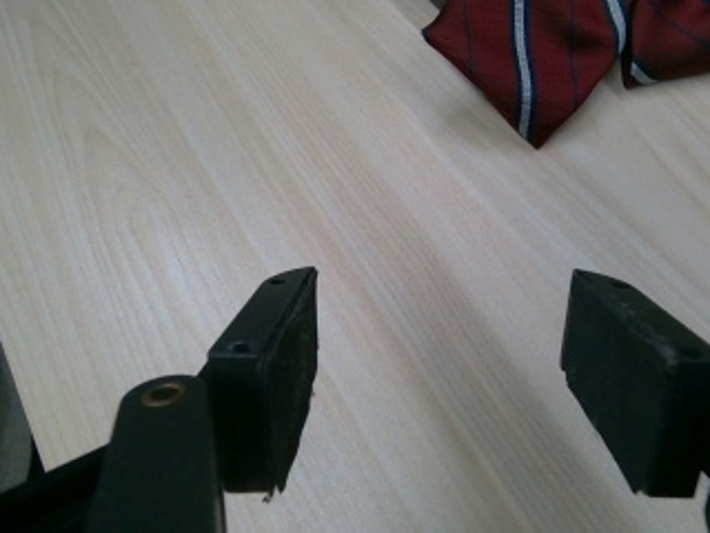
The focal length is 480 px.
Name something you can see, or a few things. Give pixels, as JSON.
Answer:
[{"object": "red striped tie", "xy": [546, 56]}]

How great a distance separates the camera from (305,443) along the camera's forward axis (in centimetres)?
16.7

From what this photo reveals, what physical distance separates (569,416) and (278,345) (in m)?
0.117

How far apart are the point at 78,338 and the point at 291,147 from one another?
114 millimetres

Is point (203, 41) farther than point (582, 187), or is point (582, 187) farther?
point (203, 41)

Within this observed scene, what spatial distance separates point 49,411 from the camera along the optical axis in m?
0.191

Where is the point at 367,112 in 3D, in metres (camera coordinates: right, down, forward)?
(0.006, -0.065, 0.202)

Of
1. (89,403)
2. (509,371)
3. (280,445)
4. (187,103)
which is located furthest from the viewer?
(187,103)

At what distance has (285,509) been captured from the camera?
162 mm

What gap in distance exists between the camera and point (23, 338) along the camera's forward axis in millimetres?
204

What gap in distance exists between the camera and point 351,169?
0.641 ft

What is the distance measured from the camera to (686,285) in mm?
155

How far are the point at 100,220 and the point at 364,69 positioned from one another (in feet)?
0.426

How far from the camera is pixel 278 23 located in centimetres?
22.5

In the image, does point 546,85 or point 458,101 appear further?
point 458,101

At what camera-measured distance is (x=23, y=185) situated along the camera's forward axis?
228 mm

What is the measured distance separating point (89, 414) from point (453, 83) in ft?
0.629

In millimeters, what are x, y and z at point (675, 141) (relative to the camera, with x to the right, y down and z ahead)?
(120, -47, 170)
